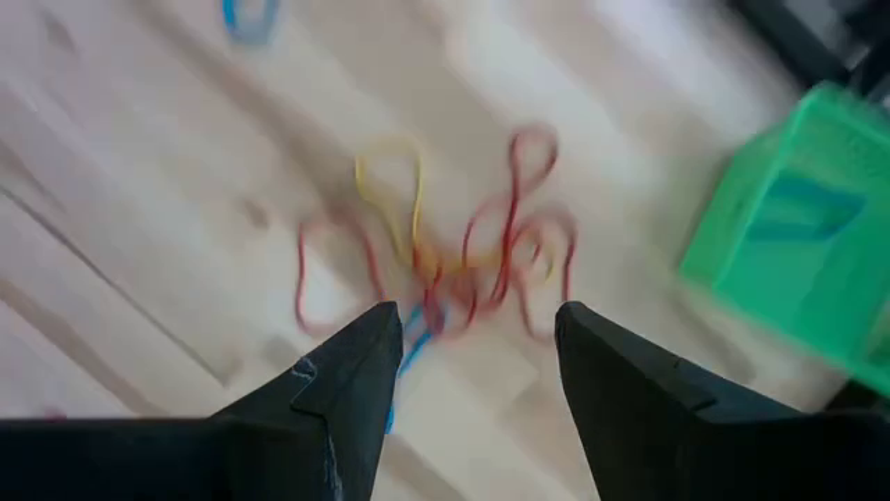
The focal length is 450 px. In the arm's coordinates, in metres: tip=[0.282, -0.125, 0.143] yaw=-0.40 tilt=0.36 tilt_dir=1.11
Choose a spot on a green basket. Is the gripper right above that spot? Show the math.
Green basket: at (789, 249)
Going straight down, the gripper lands at: (455, 281)
Error right in the picture ≈ 0.202 m
Error up in the picture ≈ 0.019 m
Picture right, in the arm's axes = (cos(yaw), sin(yaw)) = (cos(-0.40), sin(-0.40)) = (0.921, -0.389)
Picture up, in the arm's axes = (-sin(yaw), cos(yaw)) = (0.389, 0.921)
Move = error right × picture right + error up × picture up = 0.202 × (0.921, -0.389) + 0.019 × (0.389, 0.921) = (0.193, -0.061) m
Goal = tip + move = (0.282, -0.125) + (0.193, -0.061) = (0.475, -0.186) m
Distance to move = √(0.193² + (-0.061)²) = 0.202 m
Lined up (within 0.02 m)? 0.202 ≥ 0.02, so no
